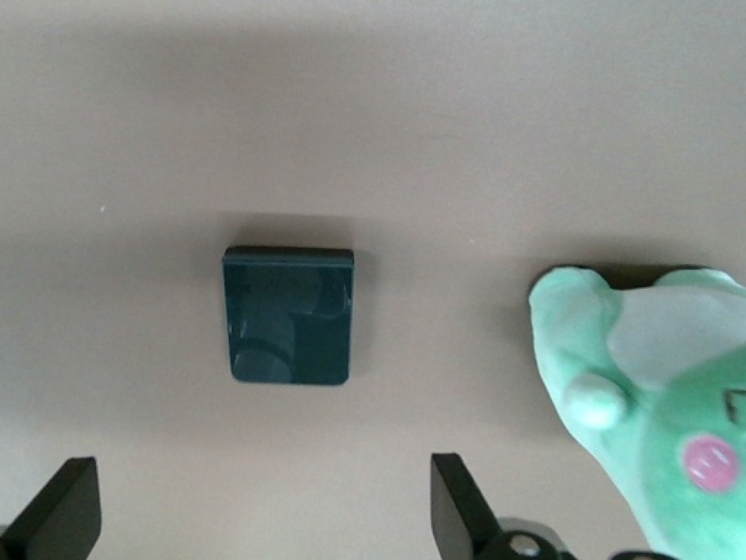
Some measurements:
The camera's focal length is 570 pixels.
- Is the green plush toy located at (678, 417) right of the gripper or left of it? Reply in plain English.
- To bring the tool in line with the green plush toy located at (678, 417), nudge it right.
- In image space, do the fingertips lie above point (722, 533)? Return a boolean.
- True.
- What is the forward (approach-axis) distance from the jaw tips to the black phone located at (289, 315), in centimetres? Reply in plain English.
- The fingertips would draw even with the black phone located at (289, 315) after a forward move of 16 centimetres.
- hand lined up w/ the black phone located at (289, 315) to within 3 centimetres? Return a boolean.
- true
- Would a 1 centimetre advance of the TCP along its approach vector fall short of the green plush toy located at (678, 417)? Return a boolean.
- true
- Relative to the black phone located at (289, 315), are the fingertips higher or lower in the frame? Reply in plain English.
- In the frame, the fingertips appear lower than the black phone located at (289, 315).
